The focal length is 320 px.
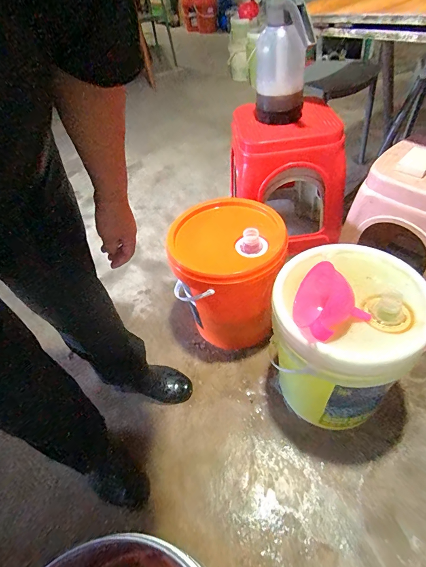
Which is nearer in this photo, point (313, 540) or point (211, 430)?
point (313, 540)

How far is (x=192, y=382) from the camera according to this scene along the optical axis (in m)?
0.936

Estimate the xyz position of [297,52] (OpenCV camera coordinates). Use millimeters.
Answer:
(203, -552, 755)

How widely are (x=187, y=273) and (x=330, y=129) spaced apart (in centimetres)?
56.7

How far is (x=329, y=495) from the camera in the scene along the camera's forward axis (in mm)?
722

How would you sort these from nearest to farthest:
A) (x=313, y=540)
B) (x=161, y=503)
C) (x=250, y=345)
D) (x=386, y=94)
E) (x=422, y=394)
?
1. (x=313, y=540)
2. (x=161, y=503)
3. (x=422, y=394)
4. (x=250, y=345)
5. (x=386, y=94)

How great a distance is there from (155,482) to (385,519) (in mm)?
506

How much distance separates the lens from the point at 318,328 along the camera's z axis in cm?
51.4

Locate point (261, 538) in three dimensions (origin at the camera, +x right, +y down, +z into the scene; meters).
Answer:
(0.101, 0.529, 0.679)

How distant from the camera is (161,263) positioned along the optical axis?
126.5 cm

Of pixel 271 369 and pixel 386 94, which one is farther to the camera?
pixel 386 94

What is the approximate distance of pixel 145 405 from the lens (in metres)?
0.885

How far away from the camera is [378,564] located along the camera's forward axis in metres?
0.641

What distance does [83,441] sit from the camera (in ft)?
2.600

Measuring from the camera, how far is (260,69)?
0.859 meters

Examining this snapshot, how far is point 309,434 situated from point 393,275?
44.0 centimetres

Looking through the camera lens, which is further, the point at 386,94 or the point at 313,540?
the point at 386,94

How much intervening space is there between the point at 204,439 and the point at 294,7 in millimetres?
1038

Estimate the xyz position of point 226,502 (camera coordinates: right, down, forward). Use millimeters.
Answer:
(31, 487, 727)

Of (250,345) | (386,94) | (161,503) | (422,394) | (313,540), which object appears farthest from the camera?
(386,94)

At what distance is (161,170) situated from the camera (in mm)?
1729

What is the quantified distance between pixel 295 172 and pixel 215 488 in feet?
2.795

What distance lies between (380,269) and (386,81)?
0.996 meters
